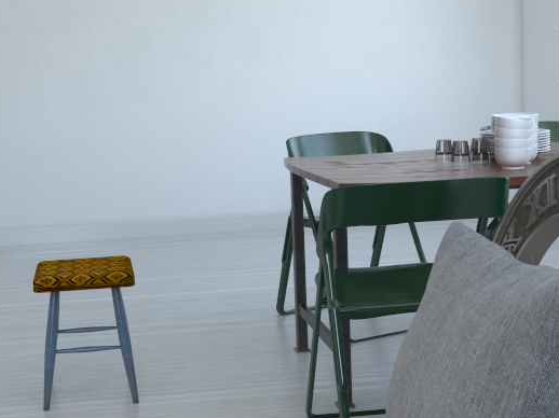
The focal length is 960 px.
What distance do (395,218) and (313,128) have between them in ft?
16.2

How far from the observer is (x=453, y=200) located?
320 centimetres

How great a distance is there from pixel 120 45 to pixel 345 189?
491 cm

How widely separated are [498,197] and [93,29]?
506 centimetres

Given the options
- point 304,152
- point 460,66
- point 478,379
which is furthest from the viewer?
point 460,66

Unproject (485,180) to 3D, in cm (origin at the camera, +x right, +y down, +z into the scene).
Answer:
(67, -10, 321)

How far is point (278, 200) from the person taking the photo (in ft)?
26.6

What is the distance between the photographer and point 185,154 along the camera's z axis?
310 inches

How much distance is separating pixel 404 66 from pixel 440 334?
6.30m

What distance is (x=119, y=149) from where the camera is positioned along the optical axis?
7.77 metres

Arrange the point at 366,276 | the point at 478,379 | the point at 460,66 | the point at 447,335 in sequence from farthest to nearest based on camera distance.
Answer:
1. the point at 460,66
2. the point at 366,276
3. the point at 447,335
4. the point at 478,379

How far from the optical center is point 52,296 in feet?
12.9

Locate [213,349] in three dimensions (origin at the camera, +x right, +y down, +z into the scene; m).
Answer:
(-0.33, 0.69, 4.74)

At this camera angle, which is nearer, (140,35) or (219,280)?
(219,280)

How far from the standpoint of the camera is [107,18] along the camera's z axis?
7593mm

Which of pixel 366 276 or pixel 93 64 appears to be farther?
pixel 93 64

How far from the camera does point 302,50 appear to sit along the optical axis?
313 inches

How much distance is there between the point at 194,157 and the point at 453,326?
6024 millimetres

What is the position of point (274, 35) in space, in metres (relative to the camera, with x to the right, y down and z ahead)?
(-0.04, -1.44, 7.89)

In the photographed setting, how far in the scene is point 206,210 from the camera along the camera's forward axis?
7.98 m

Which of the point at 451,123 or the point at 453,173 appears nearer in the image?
the point at 453,173

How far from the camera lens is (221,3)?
776cm

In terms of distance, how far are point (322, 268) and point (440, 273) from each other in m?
1.20
